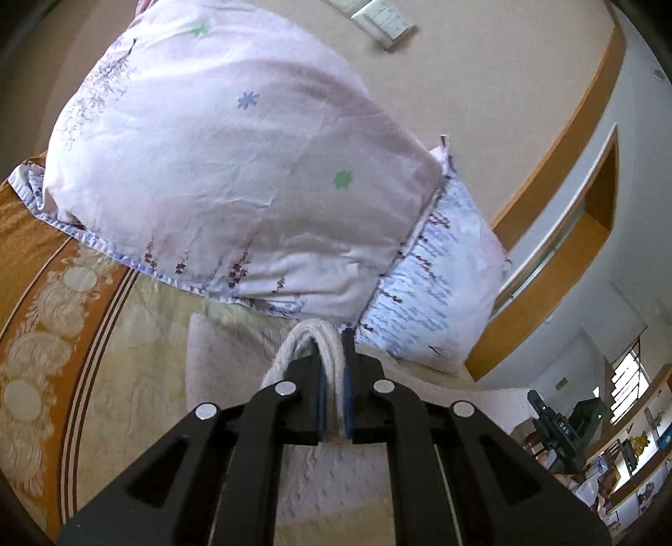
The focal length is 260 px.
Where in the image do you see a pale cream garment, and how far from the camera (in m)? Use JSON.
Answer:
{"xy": [332, 361], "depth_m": 0.095}

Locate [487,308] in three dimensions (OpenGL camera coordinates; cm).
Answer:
(37.7, -8.4, -55.2)

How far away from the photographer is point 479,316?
52.8cm

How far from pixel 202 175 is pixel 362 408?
0.222m

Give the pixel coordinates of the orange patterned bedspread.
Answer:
(38,336)

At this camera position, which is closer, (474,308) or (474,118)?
(474,118)

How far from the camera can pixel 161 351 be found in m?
0.199

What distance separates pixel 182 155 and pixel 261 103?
0.278 feet

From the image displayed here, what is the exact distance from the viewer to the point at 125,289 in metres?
0.211

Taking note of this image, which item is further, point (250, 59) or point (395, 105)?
point (395, 105)

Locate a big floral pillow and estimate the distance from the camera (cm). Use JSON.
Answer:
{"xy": [235, 177], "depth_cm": 21.3}

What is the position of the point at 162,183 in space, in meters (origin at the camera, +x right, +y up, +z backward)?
(-0.156, 0.082, -0.186)

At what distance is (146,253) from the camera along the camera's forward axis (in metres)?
0.218

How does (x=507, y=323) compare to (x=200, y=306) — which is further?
(x=507, y=323)

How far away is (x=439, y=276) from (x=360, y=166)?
0.269m

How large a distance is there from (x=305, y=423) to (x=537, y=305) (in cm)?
200.6

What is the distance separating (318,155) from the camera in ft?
0.802

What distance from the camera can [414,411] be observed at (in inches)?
2.60

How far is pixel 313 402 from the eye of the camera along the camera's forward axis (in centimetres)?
7.6

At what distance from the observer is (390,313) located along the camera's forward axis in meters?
0.426
